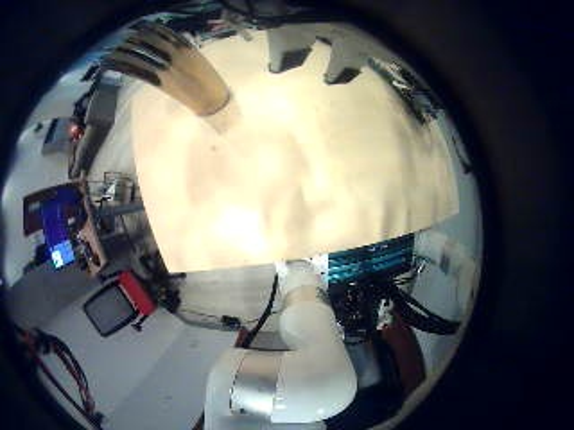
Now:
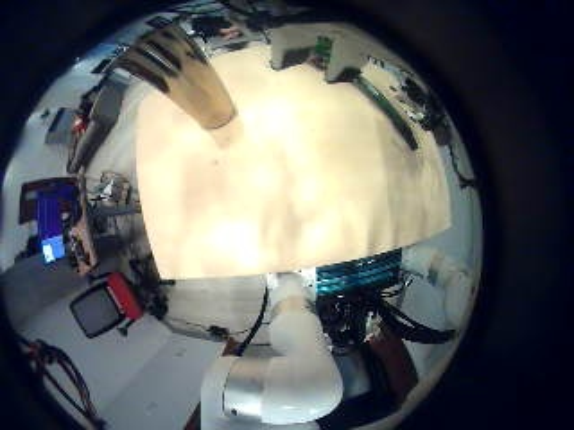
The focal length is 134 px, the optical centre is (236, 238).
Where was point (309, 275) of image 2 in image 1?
[320, 262]
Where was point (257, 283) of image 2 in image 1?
[268, 273]
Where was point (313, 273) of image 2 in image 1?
[324, 260]
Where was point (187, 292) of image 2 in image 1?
[199, 284]
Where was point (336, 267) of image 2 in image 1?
[348, 253]
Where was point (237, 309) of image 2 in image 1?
[250, 298]
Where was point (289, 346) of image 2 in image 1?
[302, 338]
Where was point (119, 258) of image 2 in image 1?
[129, 256]
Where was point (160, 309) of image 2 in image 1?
[172, 302]
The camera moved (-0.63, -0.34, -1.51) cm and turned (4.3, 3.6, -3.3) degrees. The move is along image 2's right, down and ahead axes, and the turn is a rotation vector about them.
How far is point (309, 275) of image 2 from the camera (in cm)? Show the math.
Same point in image 1: (320, 262)
Lens distortion: too large to triangulate
Depth by eye ~ 33.3 cm
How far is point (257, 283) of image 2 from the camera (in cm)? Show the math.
Same point in image 1: (268, 273)
Lens distortion: small
Without the rotation = (268, 273) rotated by (-4.3, -3.6, 3.3) degrees = (257, 285)
Parallax in y = 285 - 283 = 2 px, too small to triangulate
Depth by eye ~ 121.5 cm
